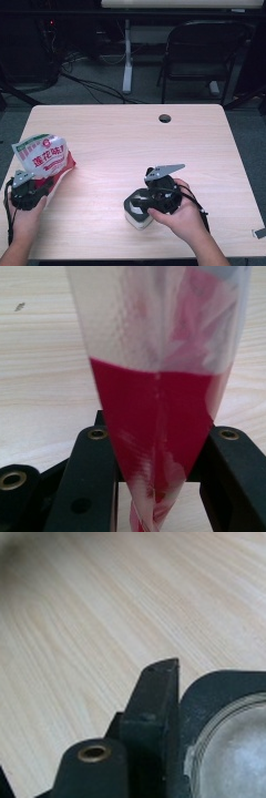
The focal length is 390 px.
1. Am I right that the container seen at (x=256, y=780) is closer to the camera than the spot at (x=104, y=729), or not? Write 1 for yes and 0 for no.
1
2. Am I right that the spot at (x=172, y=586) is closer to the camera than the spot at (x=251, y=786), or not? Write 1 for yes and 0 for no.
0
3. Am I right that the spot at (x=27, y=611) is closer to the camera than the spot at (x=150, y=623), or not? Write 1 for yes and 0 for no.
0
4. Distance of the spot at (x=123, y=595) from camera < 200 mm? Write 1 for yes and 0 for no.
0
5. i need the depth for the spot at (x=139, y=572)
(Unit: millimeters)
Approximately 304 mm
